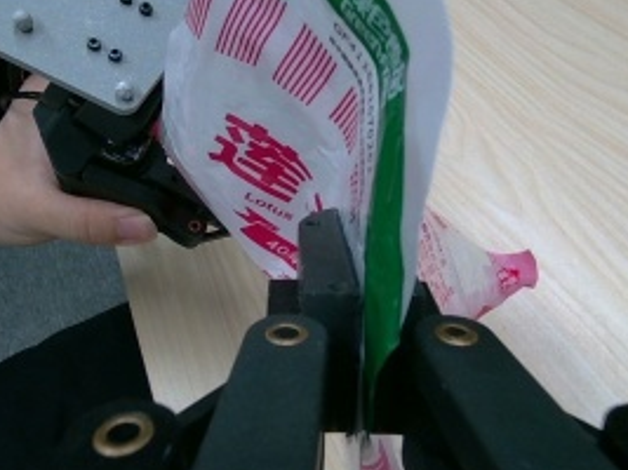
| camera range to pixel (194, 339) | 29.4 cm |
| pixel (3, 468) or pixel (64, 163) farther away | pixel (3, 468) |
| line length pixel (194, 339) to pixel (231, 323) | 2.4 cm |
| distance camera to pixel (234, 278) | 31.2 cm |
